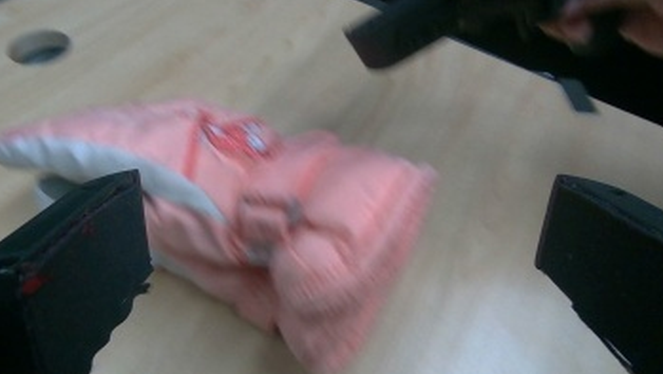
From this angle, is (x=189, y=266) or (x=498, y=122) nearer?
(x=189, y=266)

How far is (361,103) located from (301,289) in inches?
8.72

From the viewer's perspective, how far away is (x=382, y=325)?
24.1 cm

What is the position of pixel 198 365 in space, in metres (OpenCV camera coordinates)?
(-0.070, 0.094, 0.214)

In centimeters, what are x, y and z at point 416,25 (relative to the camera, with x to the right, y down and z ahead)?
(3.2, -6.1, 15.6)

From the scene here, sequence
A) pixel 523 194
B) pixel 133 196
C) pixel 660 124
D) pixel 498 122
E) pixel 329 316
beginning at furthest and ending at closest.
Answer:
pixel 660 124, pixel 498 122, pixel 523 194, pixel 329 316, pixel 133 196

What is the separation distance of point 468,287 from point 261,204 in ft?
0.510

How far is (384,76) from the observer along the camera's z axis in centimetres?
37.3

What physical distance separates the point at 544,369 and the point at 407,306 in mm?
81

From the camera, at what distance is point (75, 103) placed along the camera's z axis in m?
0.305

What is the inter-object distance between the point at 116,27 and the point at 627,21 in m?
0.384

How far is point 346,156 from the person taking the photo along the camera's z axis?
0.617 feet

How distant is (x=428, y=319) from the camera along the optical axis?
248mm

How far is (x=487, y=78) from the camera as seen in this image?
392 mm

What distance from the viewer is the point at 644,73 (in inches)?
15.75

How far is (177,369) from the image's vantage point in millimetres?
211

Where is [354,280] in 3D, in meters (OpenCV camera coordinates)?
(0.008, 0.035, 0.159)

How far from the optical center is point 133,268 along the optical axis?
7.9 centimetres

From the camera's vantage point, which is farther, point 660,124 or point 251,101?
point 660,124

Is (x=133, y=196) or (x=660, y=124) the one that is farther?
(x=660, y=124)

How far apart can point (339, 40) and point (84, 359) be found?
37.6 centimetres

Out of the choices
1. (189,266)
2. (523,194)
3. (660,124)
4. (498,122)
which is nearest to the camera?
(189,266)

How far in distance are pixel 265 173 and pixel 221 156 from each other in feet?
0.076
